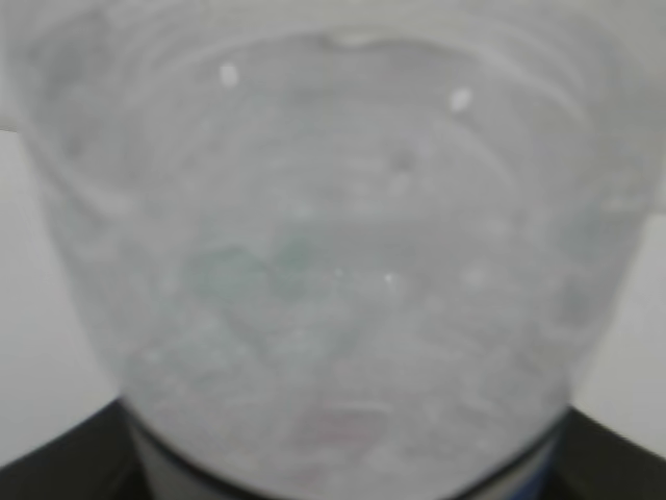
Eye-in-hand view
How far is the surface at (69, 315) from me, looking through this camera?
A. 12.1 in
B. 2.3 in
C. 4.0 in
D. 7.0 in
A. 12.1 in
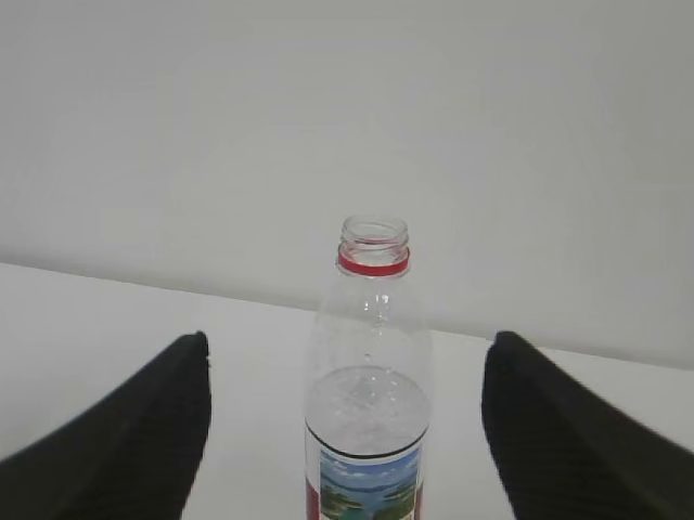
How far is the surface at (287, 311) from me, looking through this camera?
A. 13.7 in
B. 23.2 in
B. 23.2 in
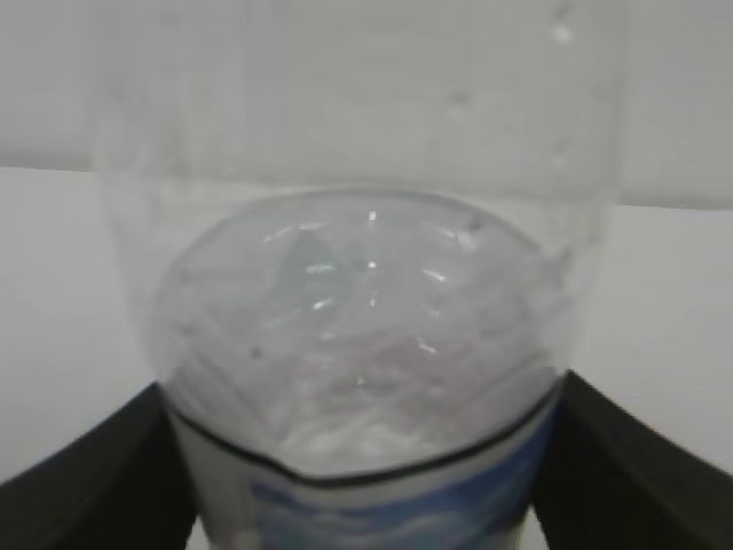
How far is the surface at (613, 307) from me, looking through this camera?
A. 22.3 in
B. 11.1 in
B. 11.1 in
